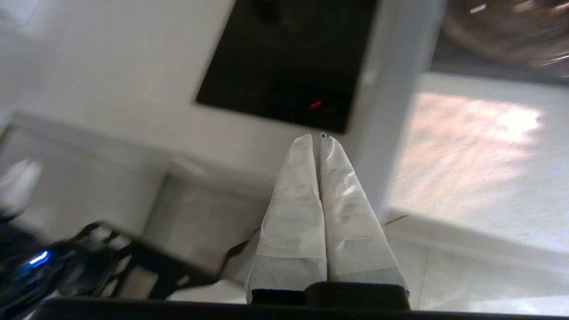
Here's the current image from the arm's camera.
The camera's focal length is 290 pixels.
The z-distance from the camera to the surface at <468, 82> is 47.4 cm.
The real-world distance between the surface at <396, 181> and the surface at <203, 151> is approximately 34.4 cm.
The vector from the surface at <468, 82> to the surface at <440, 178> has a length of 17.3 cm.
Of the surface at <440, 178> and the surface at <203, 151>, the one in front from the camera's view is the surface at <440, 178>.
